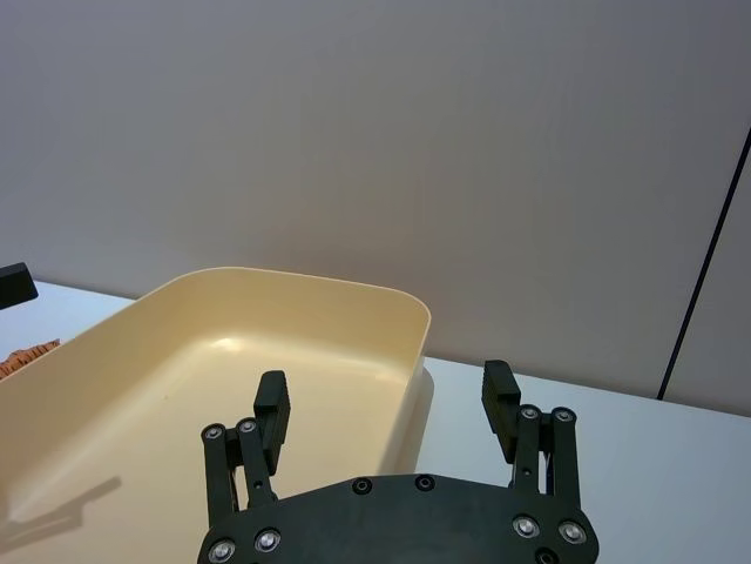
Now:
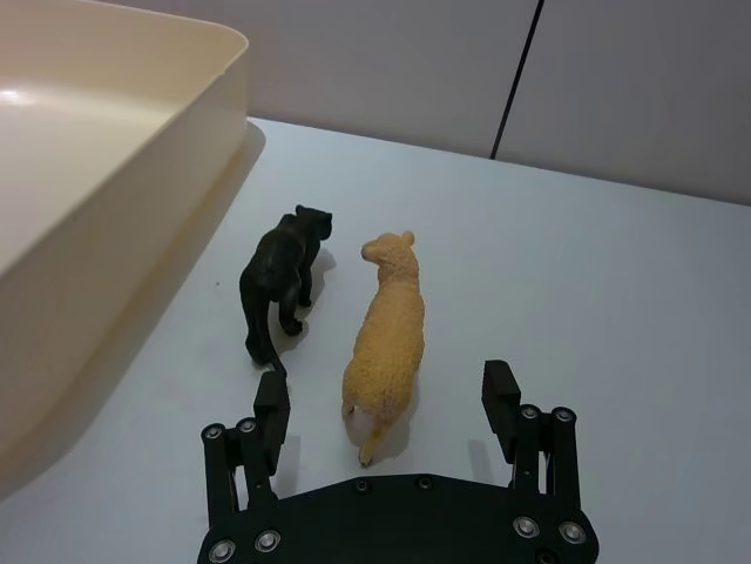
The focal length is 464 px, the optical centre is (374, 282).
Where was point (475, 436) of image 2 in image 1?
out of view
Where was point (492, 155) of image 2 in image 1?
[659, 396]
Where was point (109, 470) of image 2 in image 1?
out of view
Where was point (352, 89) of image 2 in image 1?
[513, 334]
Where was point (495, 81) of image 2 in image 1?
[660, 331]
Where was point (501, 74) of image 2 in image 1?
[667, 325]
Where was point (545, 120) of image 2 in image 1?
[719, 366]
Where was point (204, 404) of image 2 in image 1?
out of view
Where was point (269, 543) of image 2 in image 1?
on the gripper
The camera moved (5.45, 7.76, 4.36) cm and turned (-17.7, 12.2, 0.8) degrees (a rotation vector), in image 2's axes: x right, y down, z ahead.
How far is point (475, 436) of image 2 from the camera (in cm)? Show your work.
Match in image 1: out of view, so can't triangulate
Depth by eye ≈ 20.8 cm
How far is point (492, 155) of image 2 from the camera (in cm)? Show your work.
Match in image 1: (659, 396)
Lens distortion: small
Without the rotation = (659, 396) rotated by (17.7, -12.2, -0.8) degrees = (532, 243)
Parallax in y = 243 − 155 = 88 px
Pixels from centre = 243 − 282 = -39 px
Depth = (focal length × move down − pixels from centre × move ahead) ÷ parallax = (464 × 7.76 − (-39) × 4.36) ÷ 88 = (3600.64 − (-170.04)) ÷ 88 = 3770.68 ÷ 88 = 42.8 cm
